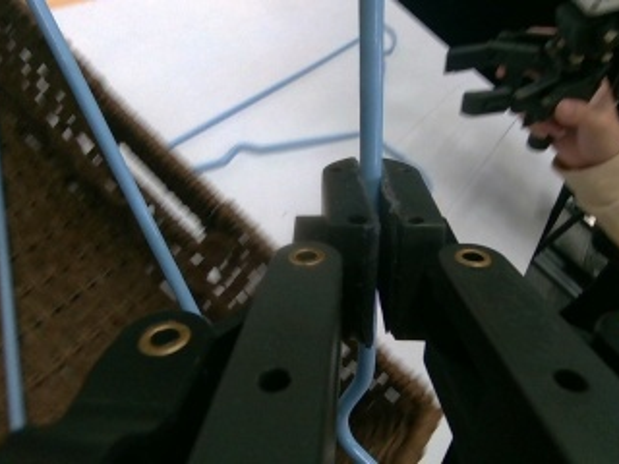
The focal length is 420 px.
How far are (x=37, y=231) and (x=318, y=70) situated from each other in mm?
327

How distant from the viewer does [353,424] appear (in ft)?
0.802

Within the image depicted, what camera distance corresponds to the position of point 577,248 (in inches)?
60.42

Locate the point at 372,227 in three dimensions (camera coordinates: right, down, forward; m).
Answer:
(0.013, -0.001, 0.086)

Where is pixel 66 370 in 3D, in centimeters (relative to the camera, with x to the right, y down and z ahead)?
(-14.2, 8.1, 25.5)

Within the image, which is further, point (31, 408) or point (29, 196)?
point (29, 196)

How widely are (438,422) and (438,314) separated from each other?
0.137 meters

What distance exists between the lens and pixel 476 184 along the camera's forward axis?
19.07 inches

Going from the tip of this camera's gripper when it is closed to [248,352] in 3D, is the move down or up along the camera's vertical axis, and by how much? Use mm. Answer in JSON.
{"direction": "down", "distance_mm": 21}

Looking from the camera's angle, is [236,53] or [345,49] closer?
[236,53]

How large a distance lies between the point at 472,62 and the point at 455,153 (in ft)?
0.403

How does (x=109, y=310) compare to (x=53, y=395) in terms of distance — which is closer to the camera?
(x=53, y=395)

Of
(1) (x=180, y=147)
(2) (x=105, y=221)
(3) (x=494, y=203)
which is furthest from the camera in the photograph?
(3) (x=494, y=203)

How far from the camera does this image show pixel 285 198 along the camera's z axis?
37.6 cm

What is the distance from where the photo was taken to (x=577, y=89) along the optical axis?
34.2cm

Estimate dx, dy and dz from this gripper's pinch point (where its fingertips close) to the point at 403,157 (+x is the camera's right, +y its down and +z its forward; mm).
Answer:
(92, -78, 352)

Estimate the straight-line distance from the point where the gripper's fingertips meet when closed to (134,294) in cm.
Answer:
22.7

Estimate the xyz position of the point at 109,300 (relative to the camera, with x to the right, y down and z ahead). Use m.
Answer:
(-0.129, 0.045, 0.282)

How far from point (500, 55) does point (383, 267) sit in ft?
1.249

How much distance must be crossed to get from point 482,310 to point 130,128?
21.6 centimetres

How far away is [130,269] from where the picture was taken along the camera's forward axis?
0.296 metres

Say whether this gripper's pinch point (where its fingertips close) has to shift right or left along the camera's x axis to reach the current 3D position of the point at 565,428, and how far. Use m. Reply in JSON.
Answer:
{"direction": "right", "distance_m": 0.016}

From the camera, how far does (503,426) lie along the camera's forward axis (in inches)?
2.14

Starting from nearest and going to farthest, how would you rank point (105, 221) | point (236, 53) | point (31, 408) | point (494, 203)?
point (31, 408) → point (105, 221) → point (236, 53) → point (494, 203)

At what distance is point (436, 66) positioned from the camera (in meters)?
0.577

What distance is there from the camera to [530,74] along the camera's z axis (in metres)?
0.390

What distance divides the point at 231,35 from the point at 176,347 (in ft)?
1.495
